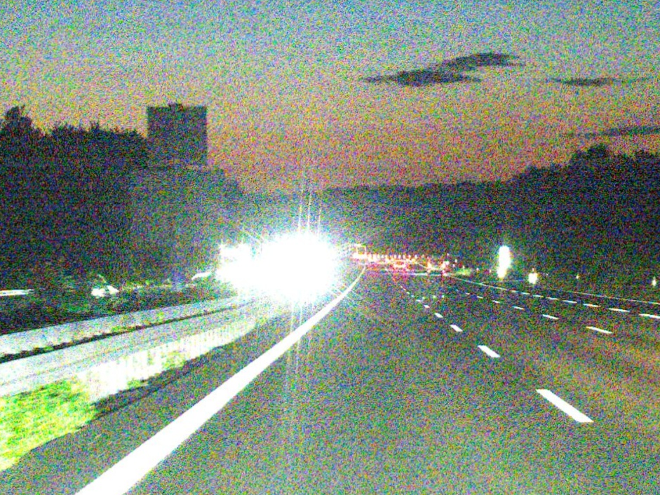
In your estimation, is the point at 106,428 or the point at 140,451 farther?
the point at 106,428

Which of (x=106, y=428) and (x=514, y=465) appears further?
(x=106, y=428)

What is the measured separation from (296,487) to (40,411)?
4656 millimetres

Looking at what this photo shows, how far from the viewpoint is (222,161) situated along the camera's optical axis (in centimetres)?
5726

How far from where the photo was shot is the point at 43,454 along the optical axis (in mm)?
18955

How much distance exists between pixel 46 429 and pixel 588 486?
17.4 feet

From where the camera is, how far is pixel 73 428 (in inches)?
830

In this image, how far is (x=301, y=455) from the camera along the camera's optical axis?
19629mm

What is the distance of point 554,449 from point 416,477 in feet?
11.2

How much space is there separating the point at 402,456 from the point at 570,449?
1691 mm

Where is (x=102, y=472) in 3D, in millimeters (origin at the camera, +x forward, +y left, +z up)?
(17851, 1685, -1662)

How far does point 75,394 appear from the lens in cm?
2394

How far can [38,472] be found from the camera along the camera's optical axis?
17666 mm

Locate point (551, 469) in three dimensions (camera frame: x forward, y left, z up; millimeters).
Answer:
(18354, -1696, -1692)

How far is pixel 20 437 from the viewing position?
18.2 metres

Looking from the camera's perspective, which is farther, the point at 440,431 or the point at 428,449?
the point at 440,431

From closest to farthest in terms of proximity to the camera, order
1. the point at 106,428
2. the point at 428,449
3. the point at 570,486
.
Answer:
the point at 570,486
the point at 428,449
the point at 106,428

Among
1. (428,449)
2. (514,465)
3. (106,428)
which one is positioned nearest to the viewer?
(514,465)

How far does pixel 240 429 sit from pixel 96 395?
2248 millimetres

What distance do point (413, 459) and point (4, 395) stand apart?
11.1ft

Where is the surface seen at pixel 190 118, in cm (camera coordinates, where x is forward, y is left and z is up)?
(5724, 332, 305)

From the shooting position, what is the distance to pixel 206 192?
188 ft

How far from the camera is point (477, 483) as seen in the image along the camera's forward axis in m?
17.2
